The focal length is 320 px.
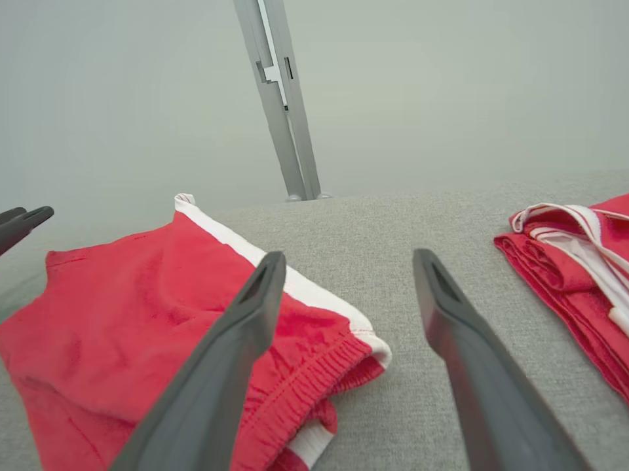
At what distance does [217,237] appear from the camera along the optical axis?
0.284 m

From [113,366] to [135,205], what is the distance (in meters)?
0.703

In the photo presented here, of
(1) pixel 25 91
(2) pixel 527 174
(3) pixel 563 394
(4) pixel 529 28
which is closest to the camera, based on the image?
(3) pixel 563 394

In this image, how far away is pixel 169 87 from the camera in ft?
2.072

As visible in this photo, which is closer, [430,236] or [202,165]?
[430,236]

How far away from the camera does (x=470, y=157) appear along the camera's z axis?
1.970ft

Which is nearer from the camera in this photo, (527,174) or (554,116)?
(554,116)

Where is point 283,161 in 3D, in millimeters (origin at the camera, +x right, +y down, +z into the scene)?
(-64, -153, 679)

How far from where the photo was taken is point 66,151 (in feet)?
2.439

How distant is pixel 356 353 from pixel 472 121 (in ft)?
1.843

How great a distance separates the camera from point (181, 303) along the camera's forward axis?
22.0 cm

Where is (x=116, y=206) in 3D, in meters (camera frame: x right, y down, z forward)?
(-0.476, -0.070, 0.807)

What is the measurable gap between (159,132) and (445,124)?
1.868 feet

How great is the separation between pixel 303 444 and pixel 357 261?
0.461 feet

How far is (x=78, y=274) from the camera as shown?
0.290 m

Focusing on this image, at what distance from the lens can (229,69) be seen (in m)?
0.597

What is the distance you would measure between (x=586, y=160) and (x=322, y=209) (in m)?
0.554

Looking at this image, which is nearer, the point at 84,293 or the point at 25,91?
the point at 84,293

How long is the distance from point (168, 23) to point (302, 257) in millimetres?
547

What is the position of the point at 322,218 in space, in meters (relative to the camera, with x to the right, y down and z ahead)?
(0.008, -0.017, 0.333)

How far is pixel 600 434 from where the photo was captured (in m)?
0.126

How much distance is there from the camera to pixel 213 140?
0.678 metres

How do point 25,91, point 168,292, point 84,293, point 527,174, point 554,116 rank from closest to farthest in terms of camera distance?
point 168,292
point 84,293
point 554,116
point 527,174
point 25,91
